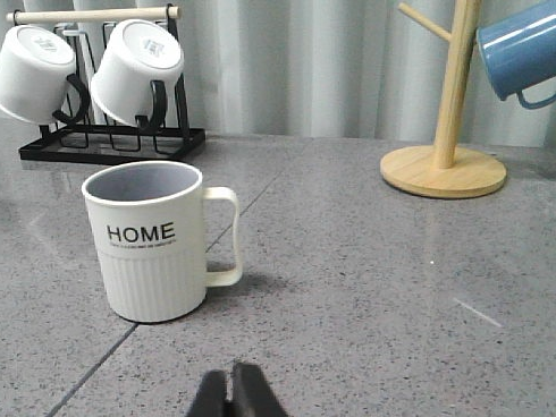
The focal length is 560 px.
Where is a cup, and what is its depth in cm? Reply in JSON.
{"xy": [152, 240], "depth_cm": 36.6}
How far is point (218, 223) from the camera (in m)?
0.542
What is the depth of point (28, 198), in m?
0.626
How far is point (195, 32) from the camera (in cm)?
78.2
